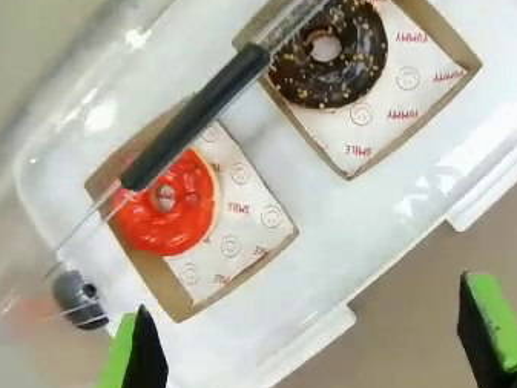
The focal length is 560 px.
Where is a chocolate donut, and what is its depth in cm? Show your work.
Pixel: (309, 82)
Endpoints: (293, 101), (377, 17)
Apparent size = sqrt((377 - 293)^2 + (101 - 17)^2) = 119 px
Real size ≈ 8.9 cm
Depth = focal length * real size / apparent size = 560 * 8.9 / 119 = 41.9 cm
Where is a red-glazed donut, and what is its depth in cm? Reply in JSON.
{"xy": [161, 230], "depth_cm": 43.4}
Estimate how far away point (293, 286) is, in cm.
42.8
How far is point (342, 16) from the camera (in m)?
0.402
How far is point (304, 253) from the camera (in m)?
0.427
